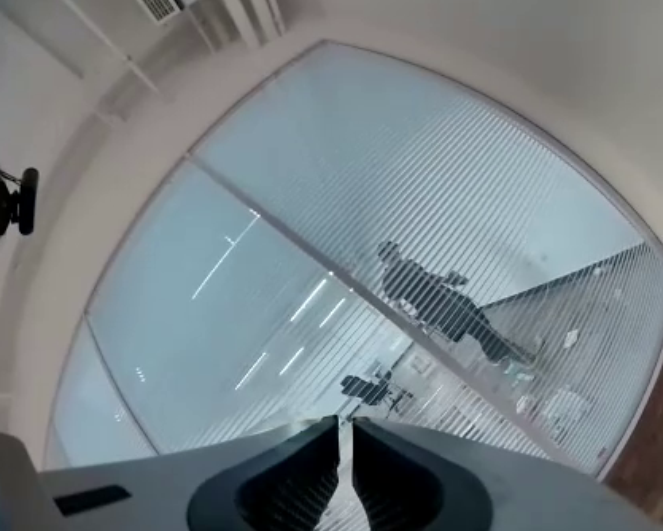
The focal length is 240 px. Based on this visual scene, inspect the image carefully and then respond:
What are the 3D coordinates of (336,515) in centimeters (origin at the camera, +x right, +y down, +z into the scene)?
(0.6, 74.3, 49.5)

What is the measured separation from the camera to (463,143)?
0.747 meters

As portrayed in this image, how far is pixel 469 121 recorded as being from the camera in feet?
2.523

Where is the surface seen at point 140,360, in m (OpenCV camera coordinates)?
(-0.795, 0.367, 0.800)

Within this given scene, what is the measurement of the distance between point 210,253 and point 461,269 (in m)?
0.849

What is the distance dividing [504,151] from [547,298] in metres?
0.523

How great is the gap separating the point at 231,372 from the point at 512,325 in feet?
2.870

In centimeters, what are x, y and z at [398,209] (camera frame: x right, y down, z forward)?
(20.4, -17.7, 72.5)

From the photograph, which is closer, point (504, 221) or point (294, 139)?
point (504, 221)

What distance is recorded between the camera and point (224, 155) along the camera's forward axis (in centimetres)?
98.0

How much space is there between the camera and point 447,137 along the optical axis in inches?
30.07

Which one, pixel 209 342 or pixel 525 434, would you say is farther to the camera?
pixel 209 342

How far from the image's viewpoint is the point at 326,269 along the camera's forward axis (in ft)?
2.367

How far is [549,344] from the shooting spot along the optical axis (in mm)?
516

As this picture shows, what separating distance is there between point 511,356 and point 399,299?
14.17 inches

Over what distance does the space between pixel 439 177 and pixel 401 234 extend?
0.242 m

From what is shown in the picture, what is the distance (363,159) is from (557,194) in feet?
2.243

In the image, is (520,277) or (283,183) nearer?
(520,277)

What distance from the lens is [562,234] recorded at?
1.935 ft

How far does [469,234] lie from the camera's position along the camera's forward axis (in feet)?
2.149

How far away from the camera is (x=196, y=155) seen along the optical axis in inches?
40.76
